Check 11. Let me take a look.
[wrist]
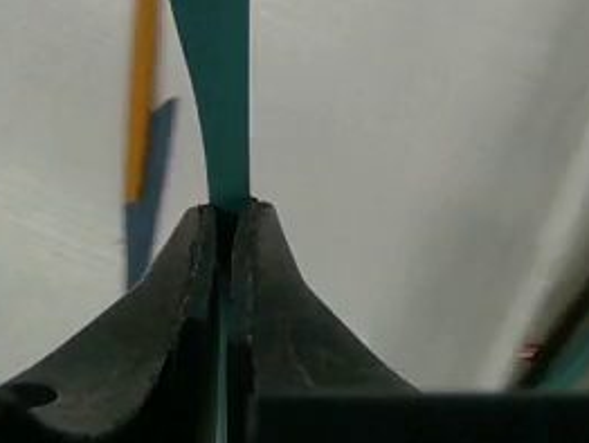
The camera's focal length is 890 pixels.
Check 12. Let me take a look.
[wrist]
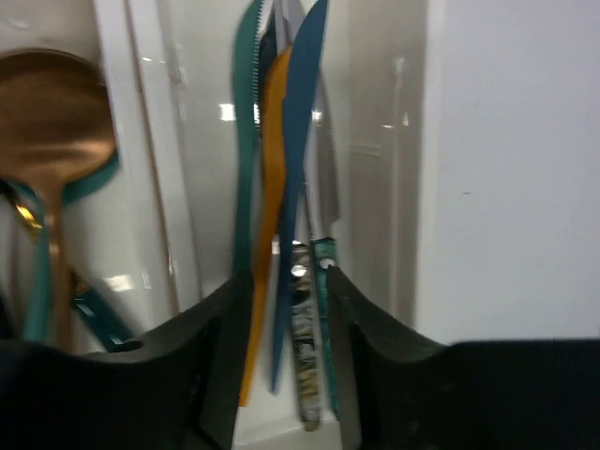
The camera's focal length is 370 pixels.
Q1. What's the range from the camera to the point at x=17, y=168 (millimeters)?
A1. 123 mm

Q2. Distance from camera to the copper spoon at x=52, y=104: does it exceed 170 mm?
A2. No

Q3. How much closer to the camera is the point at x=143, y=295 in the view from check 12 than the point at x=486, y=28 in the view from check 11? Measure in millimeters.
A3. 118 mm

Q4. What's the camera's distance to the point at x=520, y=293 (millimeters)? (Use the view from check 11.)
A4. 247 mm

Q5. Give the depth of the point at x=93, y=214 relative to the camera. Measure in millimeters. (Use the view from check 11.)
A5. 321 mm

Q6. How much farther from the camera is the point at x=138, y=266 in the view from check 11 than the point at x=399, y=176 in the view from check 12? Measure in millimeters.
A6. 168 mm

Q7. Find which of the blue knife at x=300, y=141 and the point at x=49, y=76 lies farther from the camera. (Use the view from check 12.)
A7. The blue knife at x=300, y=141

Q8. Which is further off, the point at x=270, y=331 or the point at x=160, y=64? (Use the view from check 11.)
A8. The point at x=160, y=64

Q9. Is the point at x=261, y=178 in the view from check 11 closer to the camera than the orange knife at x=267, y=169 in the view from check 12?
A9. No

